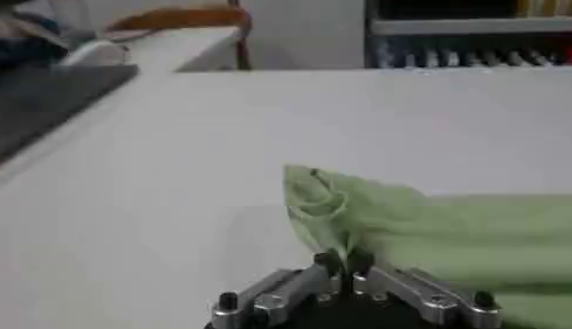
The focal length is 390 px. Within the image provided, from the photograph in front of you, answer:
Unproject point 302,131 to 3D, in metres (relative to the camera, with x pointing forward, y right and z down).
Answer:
(0.412, 0.019, -0.035)

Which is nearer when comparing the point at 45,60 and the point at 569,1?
the point at 45,60

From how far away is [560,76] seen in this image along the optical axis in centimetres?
48.1

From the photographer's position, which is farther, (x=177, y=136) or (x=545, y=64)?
(x=545, y=64)

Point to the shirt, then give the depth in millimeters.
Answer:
(471, 237), 241 millimeters

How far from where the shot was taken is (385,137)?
38.0 cm

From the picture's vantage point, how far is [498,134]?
14.30 inches

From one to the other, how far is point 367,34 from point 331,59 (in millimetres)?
747

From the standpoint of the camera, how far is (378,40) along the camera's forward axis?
57.90 inches

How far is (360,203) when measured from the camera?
0.28m

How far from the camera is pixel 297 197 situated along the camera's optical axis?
0.29 metres

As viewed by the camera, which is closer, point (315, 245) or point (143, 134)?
point (315, 245)

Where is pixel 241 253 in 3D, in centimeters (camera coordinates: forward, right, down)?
(25.8, -2.8, 5.9)

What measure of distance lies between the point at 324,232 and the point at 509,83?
0.38 metres

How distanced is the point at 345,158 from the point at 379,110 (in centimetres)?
11.7

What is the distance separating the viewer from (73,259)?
0.27m

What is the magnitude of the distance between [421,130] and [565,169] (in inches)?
5.19

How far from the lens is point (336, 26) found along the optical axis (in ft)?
5.86
